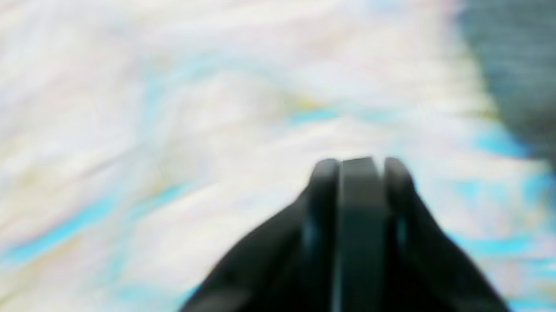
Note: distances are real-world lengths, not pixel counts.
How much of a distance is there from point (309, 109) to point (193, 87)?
1.61 inches

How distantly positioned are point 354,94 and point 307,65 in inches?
0.76

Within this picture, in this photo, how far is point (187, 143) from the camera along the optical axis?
0.202 m

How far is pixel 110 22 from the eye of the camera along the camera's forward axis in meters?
0.204

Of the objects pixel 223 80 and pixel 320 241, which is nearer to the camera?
pixel 320 241

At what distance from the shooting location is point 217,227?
0.200m

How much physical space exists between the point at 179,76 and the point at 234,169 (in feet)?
0.121

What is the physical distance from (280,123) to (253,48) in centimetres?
2.7

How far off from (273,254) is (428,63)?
0.438ft

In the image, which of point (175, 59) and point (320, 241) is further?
point (175, 59)

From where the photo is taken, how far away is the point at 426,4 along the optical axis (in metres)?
0.200

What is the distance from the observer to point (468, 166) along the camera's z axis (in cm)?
19.6

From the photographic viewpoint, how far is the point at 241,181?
20.1 centimetres

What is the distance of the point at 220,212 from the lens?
20.0 cm

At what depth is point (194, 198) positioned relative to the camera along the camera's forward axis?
201 mm

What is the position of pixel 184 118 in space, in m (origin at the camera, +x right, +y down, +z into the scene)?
(-0.032, -0.012, 0.203)

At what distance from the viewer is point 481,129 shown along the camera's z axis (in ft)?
0.646

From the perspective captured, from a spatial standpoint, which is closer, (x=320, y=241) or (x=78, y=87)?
(x=320, y=241)

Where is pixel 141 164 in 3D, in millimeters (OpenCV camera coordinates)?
(-46, 4, 203)

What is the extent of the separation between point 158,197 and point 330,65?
0.250 ft

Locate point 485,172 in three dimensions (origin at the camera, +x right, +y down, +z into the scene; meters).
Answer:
(0.077, 0.006, 0.196)
